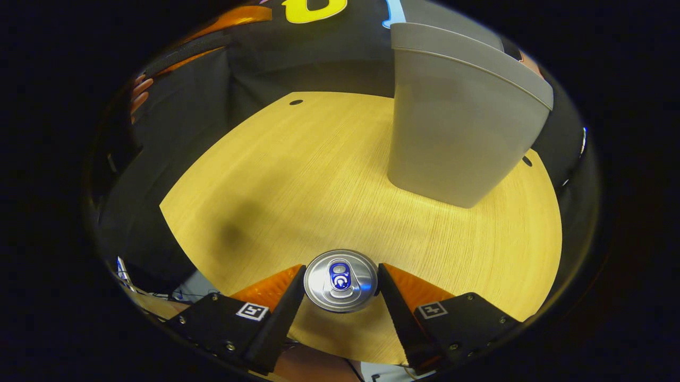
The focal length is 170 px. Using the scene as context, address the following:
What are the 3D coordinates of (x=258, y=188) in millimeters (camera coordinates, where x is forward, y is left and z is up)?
(305, 165, 17)

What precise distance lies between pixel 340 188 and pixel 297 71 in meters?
0.610

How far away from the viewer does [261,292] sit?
0.294 feet

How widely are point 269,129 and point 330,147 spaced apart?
0.234 metres

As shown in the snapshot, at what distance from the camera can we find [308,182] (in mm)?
302

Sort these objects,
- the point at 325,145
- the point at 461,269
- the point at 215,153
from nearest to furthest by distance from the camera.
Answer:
1. the point at 461,269
2. the point at 325,145
3. the point at 215,153

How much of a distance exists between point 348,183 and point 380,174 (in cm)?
6.1

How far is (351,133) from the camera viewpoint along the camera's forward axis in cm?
37.5

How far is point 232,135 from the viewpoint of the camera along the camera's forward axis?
17.92 inches

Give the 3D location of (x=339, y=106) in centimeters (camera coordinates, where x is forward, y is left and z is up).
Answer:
(46.4, 1.0, 32.0)

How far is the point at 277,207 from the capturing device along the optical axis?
0.897ft

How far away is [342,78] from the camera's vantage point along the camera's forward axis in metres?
0.478

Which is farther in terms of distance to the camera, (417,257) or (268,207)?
(268,207)

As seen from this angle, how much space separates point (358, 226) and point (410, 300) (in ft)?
0.534

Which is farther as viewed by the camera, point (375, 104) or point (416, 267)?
point (375, 104)

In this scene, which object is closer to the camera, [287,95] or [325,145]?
[325,145]

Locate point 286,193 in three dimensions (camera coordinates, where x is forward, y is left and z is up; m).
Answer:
(0.291, 0.100, 0.006)

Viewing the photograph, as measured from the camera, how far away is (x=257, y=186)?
30.8cm

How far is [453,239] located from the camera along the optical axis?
0.208 metres

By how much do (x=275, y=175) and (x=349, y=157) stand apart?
0.513 ft

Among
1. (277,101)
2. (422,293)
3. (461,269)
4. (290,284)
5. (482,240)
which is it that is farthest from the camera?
(277,101)

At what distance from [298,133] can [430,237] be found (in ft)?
1.294

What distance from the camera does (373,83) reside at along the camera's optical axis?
1.500ft
